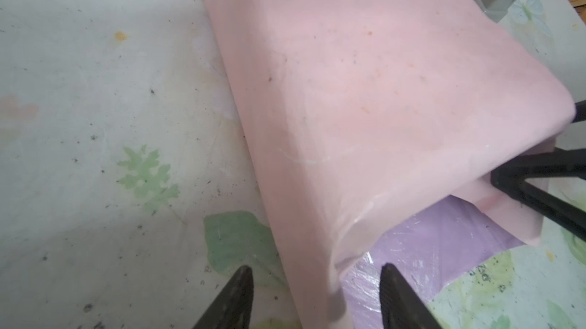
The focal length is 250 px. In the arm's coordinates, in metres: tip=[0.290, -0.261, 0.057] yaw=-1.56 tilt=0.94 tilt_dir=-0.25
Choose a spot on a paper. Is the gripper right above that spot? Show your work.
Paper: pixel (355, 81)
Where the gripper would land: (315, 282)
Error right in the image ≈ 0.005 m
Error up in the image ≈ 0.064 m
Image right, in the arm's axes = (cos(yaw), sin(yaw)) = (cos(-1.56), sin(-1.56)) = (0.011, -1.000)
Image up, in the arm's axes = (-sin(yaw), cos(yaw)) = (1.000, 0.011)
Move = error right × image right + error up × image up = 0.005 × (0.011, -1.000) + 0.064 × (1.000, 0.011) = (0.064, -0.004) m
New position = tip + move = (0.290, -0.261) + (0.064, -0.004) = (0.354, -0.265) m
Length of the move = √(0.064² + (-0.004)²) = 0.064 m
Lined up (within 0.02 m)? 0.064 ≥ 0.02, so no
